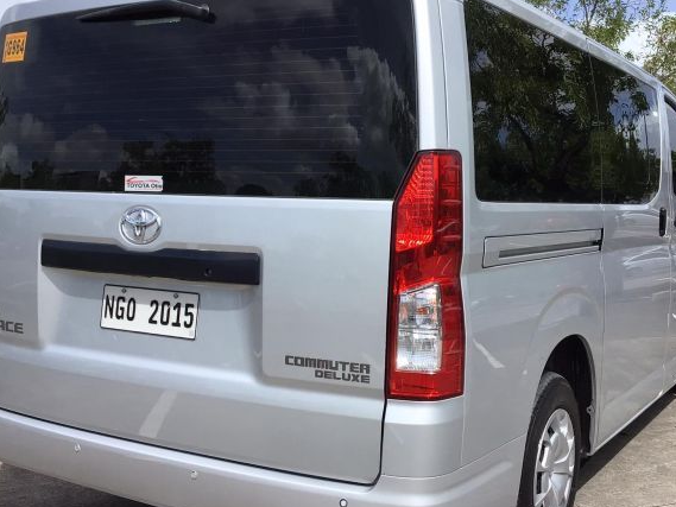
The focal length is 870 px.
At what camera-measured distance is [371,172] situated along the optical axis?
8.61ft

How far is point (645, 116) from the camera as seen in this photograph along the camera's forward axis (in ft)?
15.4

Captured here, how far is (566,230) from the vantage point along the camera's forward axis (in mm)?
3368

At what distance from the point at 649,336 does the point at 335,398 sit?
8.38ft

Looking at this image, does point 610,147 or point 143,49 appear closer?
point 143,49

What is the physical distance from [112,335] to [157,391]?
29 cm

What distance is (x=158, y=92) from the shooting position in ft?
9.93

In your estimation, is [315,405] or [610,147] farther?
[610,147]

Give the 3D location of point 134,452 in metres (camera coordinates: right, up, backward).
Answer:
(-0.70, -0.69, -3.00)

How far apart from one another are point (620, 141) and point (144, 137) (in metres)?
2.37

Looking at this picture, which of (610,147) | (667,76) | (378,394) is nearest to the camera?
(378,394)

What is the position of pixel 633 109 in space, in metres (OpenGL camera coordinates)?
(1.54, 0.75, -4.49)

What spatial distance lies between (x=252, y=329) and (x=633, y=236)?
7.43 ft

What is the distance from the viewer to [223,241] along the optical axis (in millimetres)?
2828

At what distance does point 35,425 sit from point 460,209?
71.4 inches

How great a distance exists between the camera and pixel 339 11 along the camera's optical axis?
8.89 ft

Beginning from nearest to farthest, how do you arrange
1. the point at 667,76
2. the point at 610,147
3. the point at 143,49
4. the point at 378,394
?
the point at 378,394
the point at 143,49
the point at 610,147
the point at 667,76

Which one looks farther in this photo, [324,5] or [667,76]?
[667,76]

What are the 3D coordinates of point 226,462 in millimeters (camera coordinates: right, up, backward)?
(-366, -686, -2841)

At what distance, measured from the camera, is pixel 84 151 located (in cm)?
319

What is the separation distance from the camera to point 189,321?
9.58 feet

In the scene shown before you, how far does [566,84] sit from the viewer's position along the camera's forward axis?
3.58 meters

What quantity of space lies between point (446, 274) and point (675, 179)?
3.08 meters
